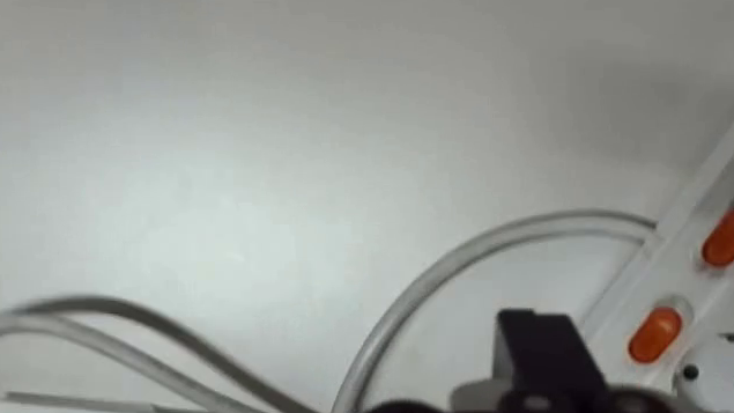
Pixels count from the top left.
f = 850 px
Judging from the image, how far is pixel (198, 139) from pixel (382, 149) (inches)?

3.1

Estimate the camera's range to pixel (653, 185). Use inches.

13.0

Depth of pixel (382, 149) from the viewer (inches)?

13.7

